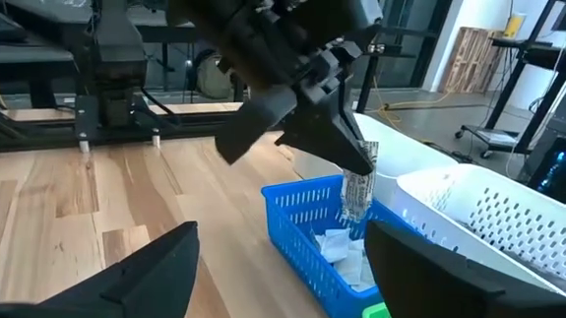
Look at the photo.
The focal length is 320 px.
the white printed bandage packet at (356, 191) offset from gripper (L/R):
7 cm to the right
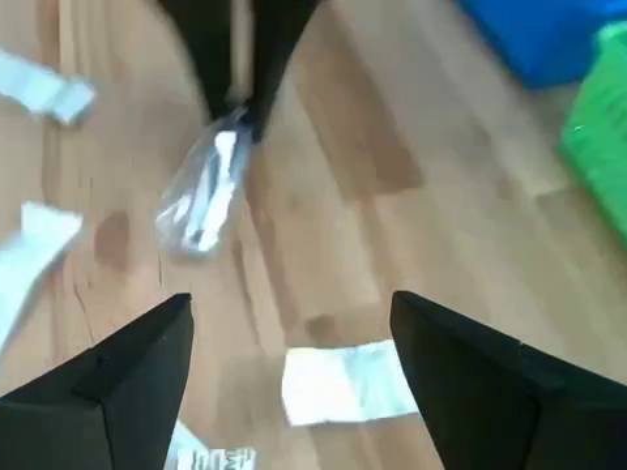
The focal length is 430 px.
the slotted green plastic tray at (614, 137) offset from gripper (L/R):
14 cm to the right
